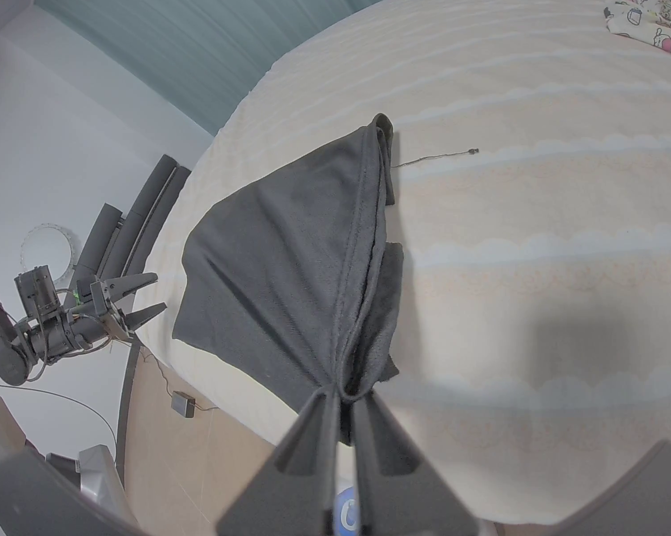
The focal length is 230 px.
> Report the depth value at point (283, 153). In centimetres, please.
31.4 cm
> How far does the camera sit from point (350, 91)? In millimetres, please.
293 mm
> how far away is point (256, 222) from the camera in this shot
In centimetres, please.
22.4 cm
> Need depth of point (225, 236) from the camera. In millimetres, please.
248 mm
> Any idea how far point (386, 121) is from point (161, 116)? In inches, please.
94.2 in
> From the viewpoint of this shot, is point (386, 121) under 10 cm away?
no
